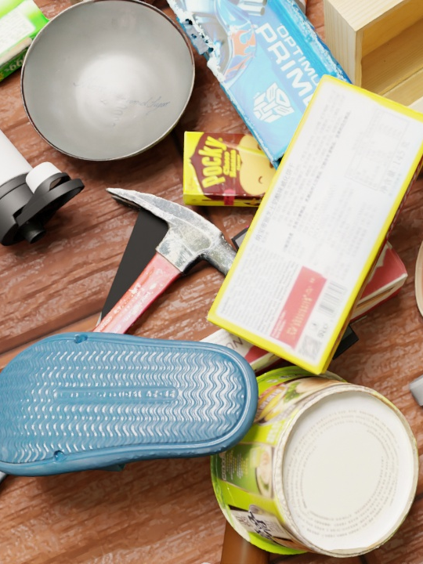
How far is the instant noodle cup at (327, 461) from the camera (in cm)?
53.7
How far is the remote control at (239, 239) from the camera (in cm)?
55.5
